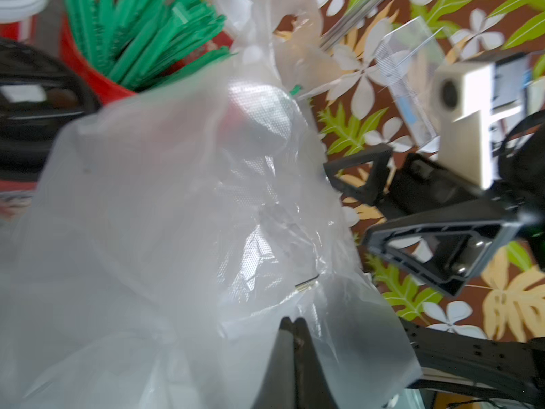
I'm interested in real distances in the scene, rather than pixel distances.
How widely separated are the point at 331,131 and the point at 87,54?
27.48 inches

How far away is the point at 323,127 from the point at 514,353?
716 mm

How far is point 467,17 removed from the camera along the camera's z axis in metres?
0.509

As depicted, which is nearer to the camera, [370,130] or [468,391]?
[468,391]

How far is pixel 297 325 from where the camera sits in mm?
87

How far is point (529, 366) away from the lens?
317mm

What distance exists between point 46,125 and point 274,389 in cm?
18.5

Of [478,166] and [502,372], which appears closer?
[478,166]

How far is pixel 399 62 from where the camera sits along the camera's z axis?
57.7cm

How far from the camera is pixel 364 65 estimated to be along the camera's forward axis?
693 mm

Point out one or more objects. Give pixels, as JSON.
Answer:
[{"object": "clear carrier bag", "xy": [164, 198]}]

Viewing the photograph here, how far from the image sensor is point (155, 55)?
251 millimetres

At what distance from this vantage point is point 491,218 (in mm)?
132

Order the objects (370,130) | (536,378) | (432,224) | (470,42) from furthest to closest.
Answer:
(370,130), (470,42), (536,378), (432,224)

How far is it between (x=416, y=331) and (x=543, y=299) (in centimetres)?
34.6

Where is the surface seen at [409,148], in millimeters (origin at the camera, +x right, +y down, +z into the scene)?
(394, -149, 624)

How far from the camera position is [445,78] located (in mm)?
155

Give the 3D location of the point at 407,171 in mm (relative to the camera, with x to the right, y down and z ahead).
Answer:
(139, -31, 223)
